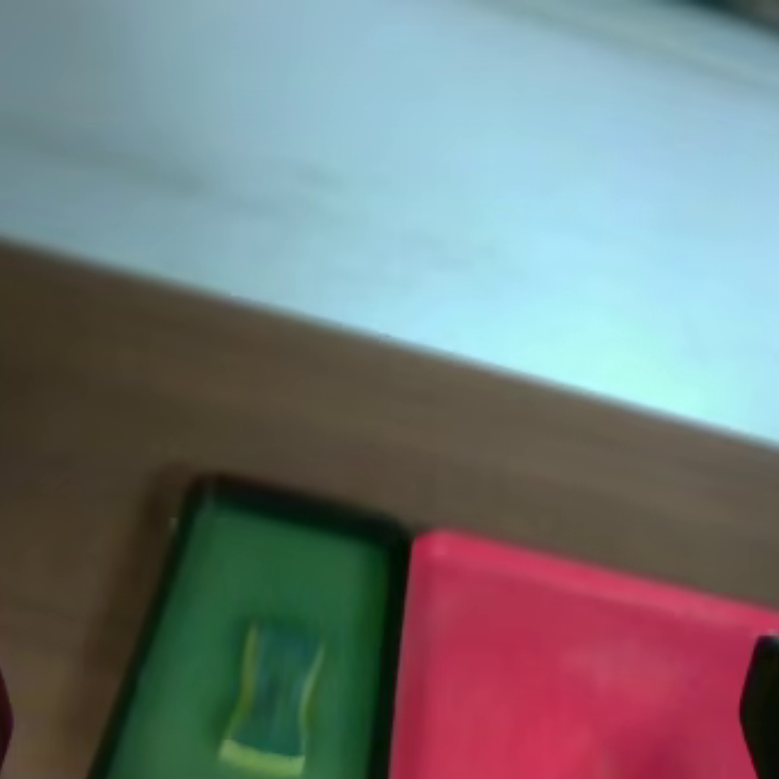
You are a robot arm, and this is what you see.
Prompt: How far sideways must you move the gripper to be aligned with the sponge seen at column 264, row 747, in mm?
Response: 78 mm left

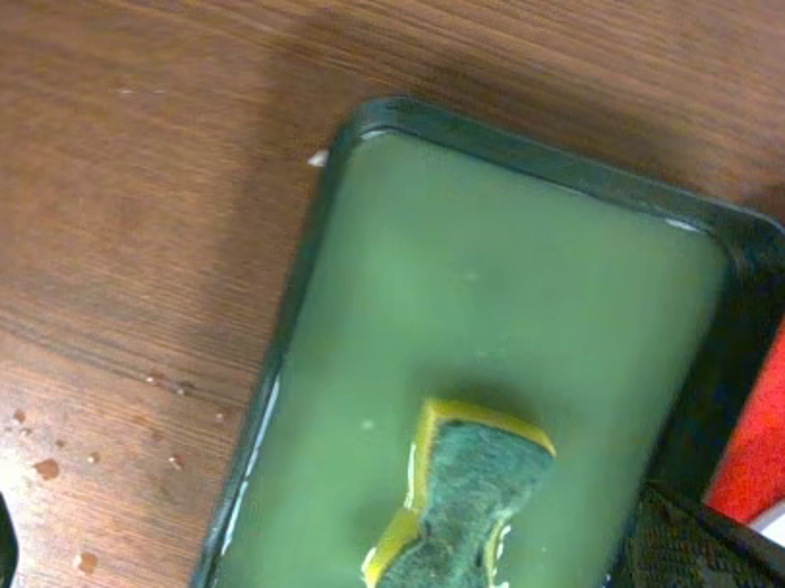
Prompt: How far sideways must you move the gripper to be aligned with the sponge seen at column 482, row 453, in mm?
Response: 65 mm right

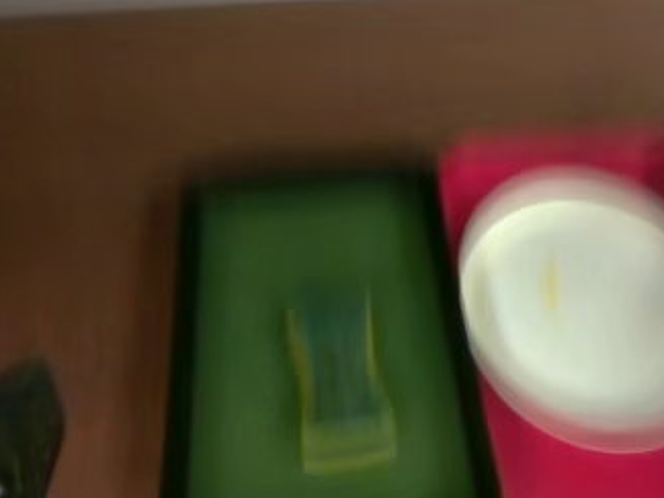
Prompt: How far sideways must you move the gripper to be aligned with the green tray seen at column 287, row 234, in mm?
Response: 77 mm left

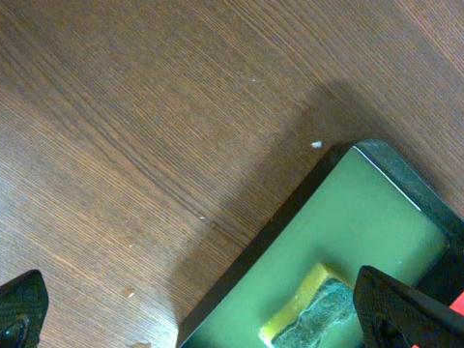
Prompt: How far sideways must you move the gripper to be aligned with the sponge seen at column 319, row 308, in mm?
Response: 110 mm right

